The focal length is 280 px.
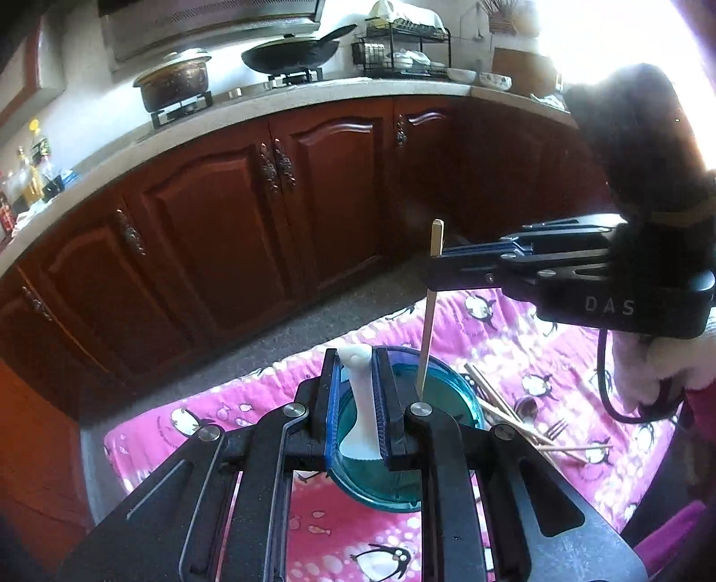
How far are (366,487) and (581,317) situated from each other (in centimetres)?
16.4

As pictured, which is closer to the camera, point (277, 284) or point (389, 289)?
point (277, 284)

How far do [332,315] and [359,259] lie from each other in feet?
0.754

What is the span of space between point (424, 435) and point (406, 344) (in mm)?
249

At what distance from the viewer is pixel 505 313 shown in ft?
1.152

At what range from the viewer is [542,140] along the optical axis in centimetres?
66.6

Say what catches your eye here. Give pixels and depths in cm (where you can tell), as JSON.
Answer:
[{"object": "teal round container", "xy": [452, 394], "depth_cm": 19.7}, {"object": "fork", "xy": [555, 430], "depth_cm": 24.4}, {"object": "pink penguin cloth", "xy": [560, 354], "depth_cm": 31.8}, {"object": "pot", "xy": [174, 83]}, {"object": "white spoon", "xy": [357, 394]}, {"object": "wooden chopstick", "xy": [428, 323]}]

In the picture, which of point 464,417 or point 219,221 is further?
point 219,221

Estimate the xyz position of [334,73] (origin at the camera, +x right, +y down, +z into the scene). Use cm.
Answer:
(-8.8, -100.8, 97.2)

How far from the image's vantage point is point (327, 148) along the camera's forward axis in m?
0.696

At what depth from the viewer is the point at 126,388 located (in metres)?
0.687

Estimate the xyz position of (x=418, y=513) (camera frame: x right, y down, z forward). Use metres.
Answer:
(0.065, 0.224, 0.209)

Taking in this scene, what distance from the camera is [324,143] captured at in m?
0.681

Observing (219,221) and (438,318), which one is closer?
(438,318)

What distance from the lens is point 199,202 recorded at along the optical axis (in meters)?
0.587

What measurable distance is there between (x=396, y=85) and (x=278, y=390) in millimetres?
836

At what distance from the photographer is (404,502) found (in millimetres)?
142

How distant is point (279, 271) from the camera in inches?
33.43
